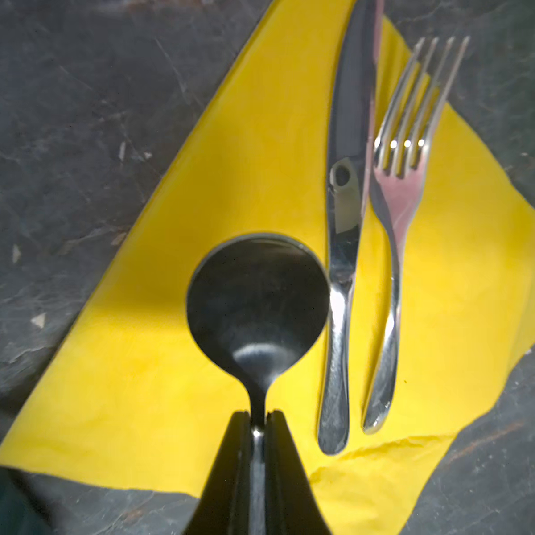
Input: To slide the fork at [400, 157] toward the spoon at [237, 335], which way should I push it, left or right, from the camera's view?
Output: Left.
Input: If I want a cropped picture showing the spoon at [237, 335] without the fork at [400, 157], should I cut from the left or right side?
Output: Right.
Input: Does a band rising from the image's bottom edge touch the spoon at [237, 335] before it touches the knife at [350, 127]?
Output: Yes.
